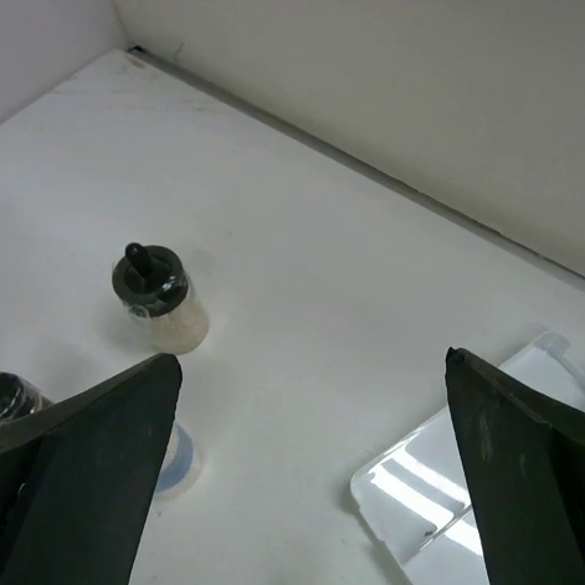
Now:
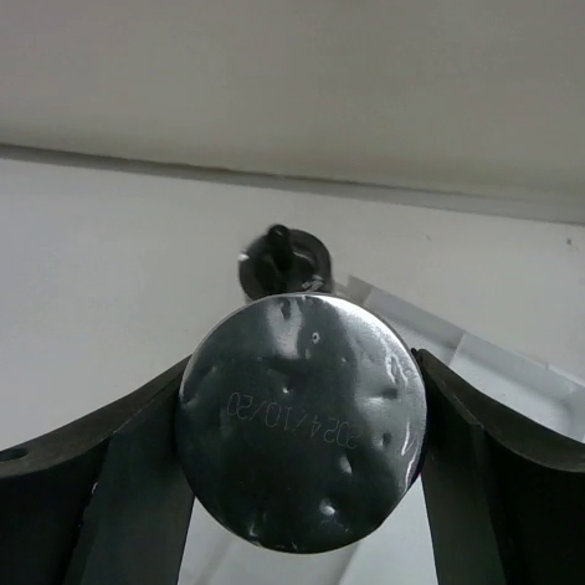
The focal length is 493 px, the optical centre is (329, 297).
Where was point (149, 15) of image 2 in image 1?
[527, 111]
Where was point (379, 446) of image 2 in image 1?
moved
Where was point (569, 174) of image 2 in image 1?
out of view
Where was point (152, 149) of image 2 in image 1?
[445, 193]
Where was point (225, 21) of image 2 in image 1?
out of view
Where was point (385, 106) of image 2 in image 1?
out of view
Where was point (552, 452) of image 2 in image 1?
on the gripper
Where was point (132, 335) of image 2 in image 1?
[394, 341]
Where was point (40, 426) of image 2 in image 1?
[309, 383]
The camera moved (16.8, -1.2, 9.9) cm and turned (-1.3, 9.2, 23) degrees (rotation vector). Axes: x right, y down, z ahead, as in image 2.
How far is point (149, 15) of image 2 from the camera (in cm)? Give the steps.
In image 1: (527, 111)
Lens distortion: small
Corrected for the turn = (527, 111) rotated by (1.3, -9.2, -23) degrees = (357, 60)
Parallax in x = 357 - 149 = 208 px
Pixels from centre = 357 - 329 = 28 px
Depth = (focal length × move right - pixels from centre × move ahead) / parallax = (493 × 16.8 - 28 × 9.9) / 208 = (8282.4 - 277.2) / 208 = 8005.2 / 208 = 38.5 cm
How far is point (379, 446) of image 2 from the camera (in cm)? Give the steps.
In image 1: it moved, so can't triangulate
Estimated depth ≈ 10.1 cm
